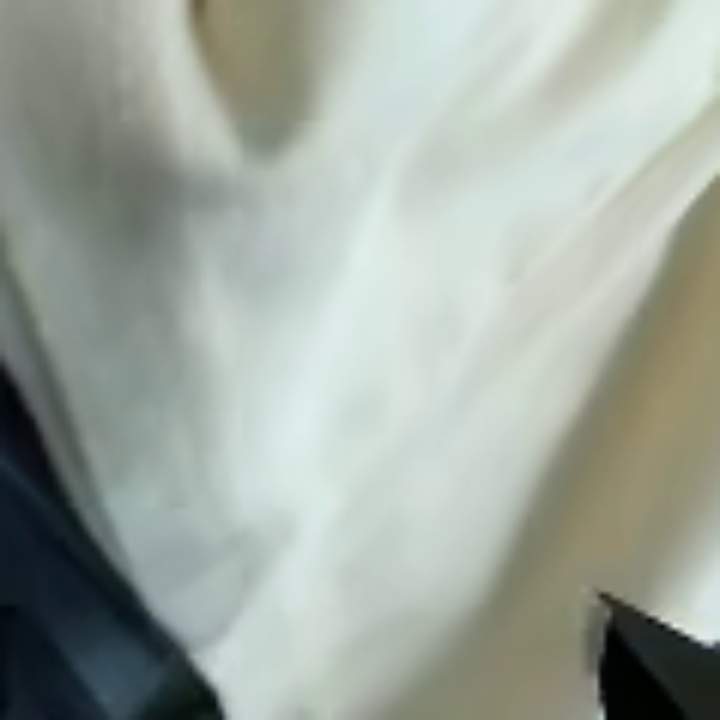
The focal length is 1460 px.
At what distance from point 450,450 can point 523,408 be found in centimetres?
1.7

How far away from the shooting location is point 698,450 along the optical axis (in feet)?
0.98

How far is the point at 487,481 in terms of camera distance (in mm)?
279

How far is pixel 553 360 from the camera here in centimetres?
27.3

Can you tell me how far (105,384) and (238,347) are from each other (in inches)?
0.84

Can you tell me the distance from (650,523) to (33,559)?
0.14m

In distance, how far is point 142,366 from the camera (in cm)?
20.5

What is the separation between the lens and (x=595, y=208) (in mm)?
256

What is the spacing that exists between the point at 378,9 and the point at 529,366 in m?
0.09

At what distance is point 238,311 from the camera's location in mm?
210

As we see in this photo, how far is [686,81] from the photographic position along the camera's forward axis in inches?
9.67

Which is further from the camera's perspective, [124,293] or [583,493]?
[583,493]

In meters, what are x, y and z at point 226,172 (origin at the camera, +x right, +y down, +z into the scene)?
(-0.018, -0.025, 0.195)

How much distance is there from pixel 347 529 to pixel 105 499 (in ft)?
0.19

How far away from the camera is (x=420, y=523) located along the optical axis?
27.3 centimetres

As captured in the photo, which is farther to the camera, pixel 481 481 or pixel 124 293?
pixel 481 481

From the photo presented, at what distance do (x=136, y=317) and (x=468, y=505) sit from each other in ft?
0.33

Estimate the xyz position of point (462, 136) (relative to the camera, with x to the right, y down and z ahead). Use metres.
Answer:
(0.015, -0.033, 0.220)

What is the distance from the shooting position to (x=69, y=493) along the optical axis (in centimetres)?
21.4

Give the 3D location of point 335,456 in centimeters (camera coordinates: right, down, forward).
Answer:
(-0.4, 1.6, 24.3)

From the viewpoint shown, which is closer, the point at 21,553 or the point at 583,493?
the point at 21,553
